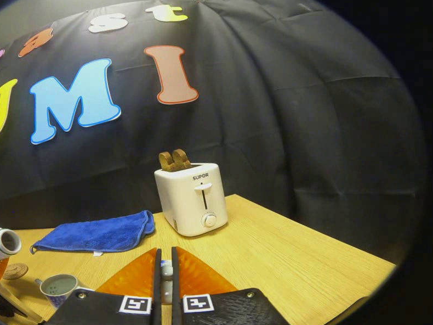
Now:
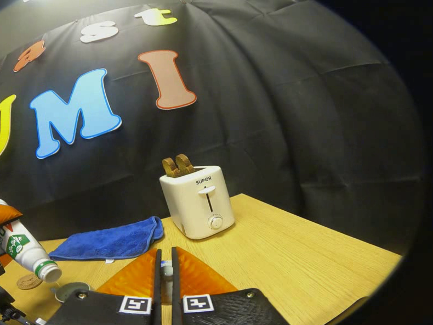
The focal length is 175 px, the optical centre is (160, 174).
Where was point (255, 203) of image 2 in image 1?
[248, 205]
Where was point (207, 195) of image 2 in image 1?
[203, 191]
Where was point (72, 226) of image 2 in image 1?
[61, 215]
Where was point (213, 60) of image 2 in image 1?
[219, 59]
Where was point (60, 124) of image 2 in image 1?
[58, 111]
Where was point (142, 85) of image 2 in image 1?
[145, 78]
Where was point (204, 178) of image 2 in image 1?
[201, 174]
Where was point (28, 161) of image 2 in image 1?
[22, 145]
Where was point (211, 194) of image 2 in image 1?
[207, 191]
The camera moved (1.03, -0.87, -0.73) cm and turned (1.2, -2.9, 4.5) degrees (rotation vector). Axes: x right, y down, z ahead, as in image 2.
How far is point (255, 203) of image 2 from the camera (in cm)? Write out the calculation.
Same point in image 1: (248, 205)
Lens distortion: too large to triangulate
Depth by eye: about 45.8 cm
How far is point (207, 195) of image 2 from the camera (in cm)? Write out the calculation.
Same point in image 1: (203, 191)
Lens distortion: small
Without the rotation = (203, 191) rotated by (-1.2, 2.9, -4.5) degrees = (214, 191)
Shift in x = 214 - 207 = 7 px, too small to triangulate
Depth by eye: about 35.3 cm
